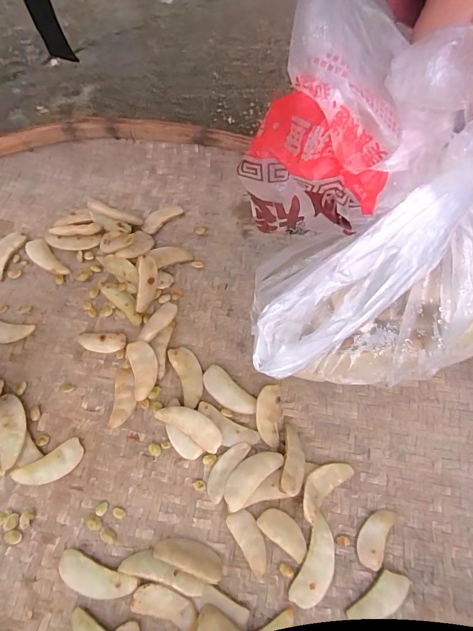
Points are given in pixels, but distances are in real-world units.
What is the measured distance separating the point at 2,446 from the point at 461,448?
453mm

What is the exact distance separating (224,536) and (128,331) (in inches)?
9.20

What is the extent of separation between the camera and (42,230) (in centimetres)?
51.5

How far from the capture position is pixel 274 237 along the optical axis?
0.507 metres

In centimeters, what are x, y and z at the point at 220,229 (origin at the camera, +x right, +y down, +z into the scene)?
(-2.0, -11.1, 51.5)

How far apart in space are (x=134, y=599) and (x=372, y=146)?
387 mm

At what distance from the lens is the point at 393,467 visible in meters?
0.398

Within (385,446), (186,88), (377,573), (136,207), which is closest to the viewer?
(377,573)

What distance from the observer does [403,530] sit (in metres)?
0.376

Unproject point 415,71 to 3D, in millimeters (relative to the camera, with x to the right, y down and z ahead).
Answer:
(74, -102, 166)

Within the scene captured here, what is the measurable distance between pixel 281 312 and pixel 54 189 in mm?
487

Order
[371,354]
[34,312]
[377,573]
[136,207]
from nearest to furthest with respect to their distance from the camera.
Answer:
[371,354] < [377,573] < [34,312] < [136,207]

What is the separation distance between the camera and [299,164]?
178mm

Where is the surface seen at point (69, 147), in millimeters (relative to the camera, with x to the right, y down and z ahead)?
(-228, -230, 546)

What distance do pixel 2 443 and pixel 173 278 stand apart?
0.802 ft

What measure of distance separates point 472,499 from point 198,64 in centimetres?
73.1

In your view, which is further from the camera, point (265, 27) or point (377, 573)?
point (265, 27)

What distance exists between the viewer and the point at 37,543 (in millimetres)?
364

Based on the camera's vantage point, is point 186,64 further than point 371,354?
Yes

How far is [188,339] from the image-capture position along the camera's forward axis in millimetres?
451

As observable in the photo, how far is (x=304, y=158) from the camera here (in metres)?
0.175

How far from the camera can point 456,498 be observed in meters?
0.386

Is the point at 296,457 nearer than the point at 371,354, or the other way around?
the point at 371,354
